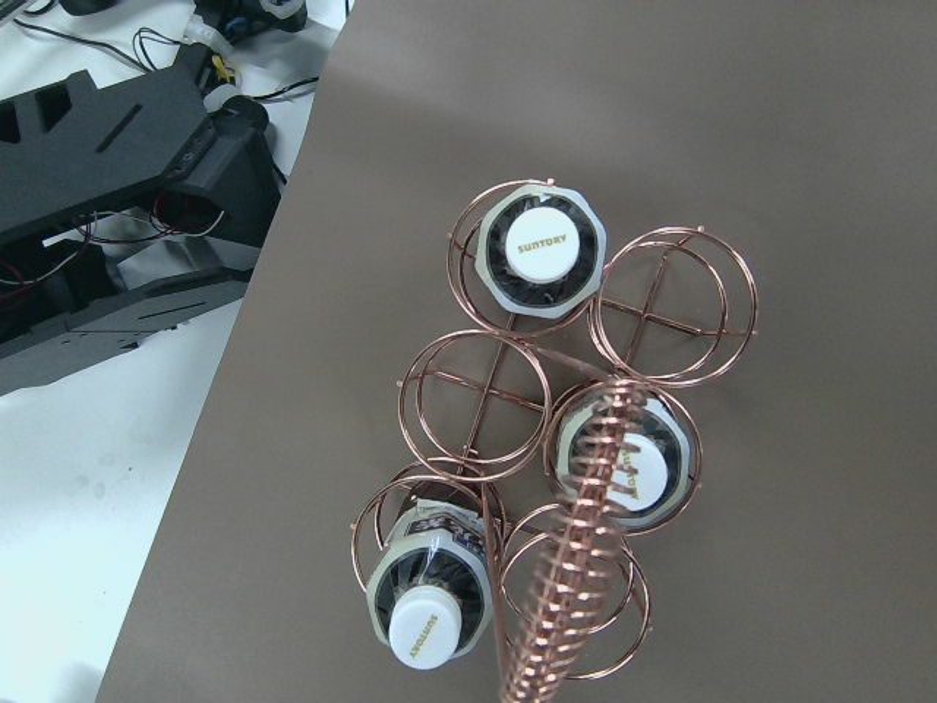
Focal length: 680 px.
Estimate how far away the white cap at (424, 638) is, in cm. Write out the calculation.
Real size ≈ 3.8 cm
Opposite edges: (424, 586), (424, 668)
Size in pixels = 668 − 586 = 82 px
Distance from the camera = focal length × real size / size in pixels = 680 × 3.8 / 82 = 31.5 cm
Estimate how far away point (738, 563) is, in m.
0.487
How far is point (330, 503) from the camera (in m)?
0.515
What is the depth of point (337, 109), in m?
0.504
